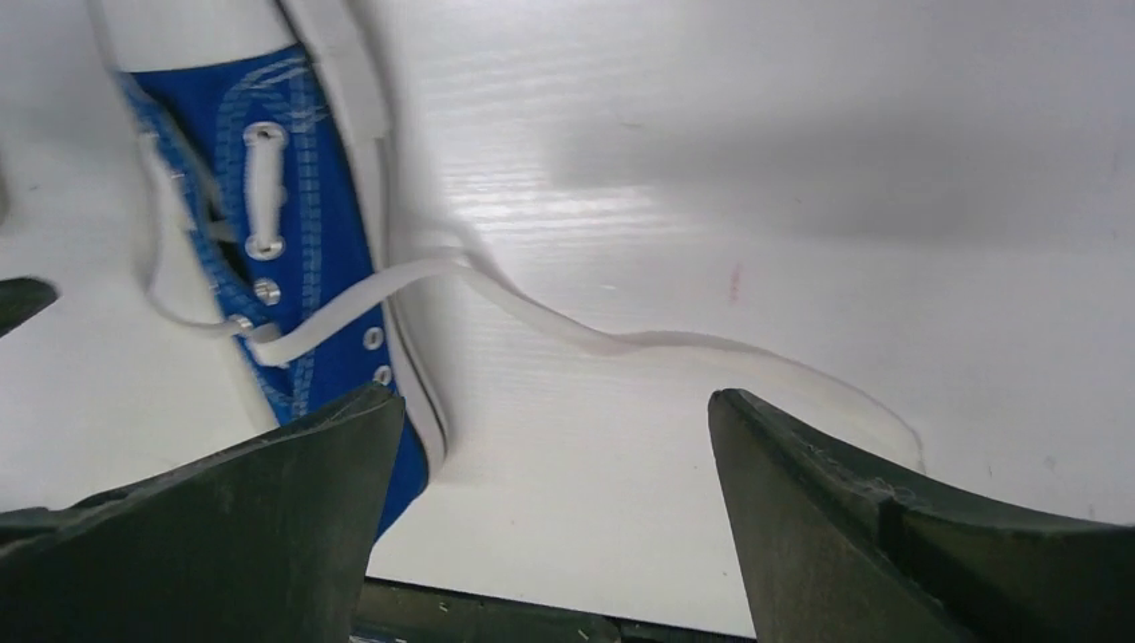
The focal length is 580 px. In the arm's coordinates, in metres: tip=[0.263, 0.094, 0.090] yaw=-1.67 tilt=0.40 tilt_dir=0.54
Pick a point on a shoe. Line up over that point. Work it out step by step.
Shoe: at (257, 110)
Where the gripper would land: (609, 260)
Offset right in the picture ≈ -0.100 m
Offset up in the picture ≈ 0.056 m
Picture right, in the arm's axes = (cos(yaw), sin(yaw)) = (cos(-1.67), sin(-1.67)) = (-0.099, -0.995)
Picture up, in the arm's axes = (-sin(yaw), cos(yaw)) = (0.995, -0.099)
Move = offset right × picture right + offset up × picture up = -0.100 × (-0.099, -0.995) + 0.056 × (0.995, -0.099) = (0.066, 0.094) m
Goal = tip + move = (0.263, 0.094) + (0.066, 0.094) = (0.329, 0.188) m
Distance to move = √(0.066² + 0.094²) = 0.115 m
Lined up already (within 0.02 m)? 0.115 ≥ 0.02, so no
